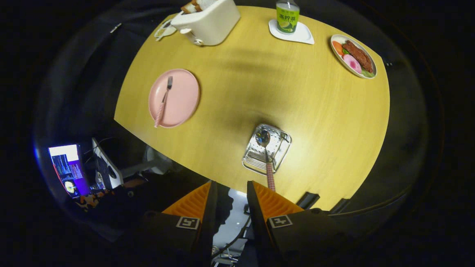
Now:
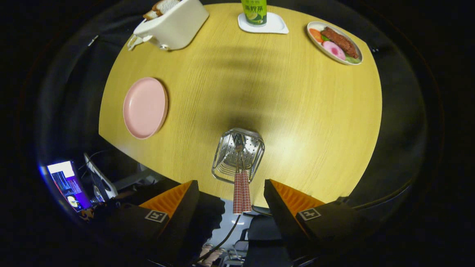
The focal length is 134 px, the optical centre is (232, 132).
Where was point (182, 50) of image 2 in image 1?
[214, 47]
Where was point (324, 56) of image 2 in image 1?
[343, 68]
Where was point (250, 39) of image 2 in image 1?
[280, 45]
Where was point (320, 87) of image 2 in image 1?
[337, 96]
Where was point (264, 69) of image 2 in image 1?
[291, 74]
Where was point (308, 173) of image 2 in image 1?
[318, 172]
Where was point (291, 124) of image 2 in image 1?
[310, 126]
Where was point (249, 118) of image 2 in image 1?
[275, 117]
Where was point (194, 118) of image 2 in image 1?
[223, 112]
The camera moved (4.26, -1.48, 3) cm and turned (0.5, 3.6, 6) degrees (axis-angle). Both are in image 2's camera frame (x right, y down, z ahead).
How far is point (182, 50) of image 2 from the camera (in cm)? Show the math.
In image 1: (214, 47)
Lens distortion: too large to triangulate
Estimated depth ~ 32.0 cm
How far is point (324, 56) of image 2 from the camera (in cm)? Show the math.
In image 1: (343, 68)
Lens distortion: too large to triangulate
Estimated depth ~ 23.5 cm
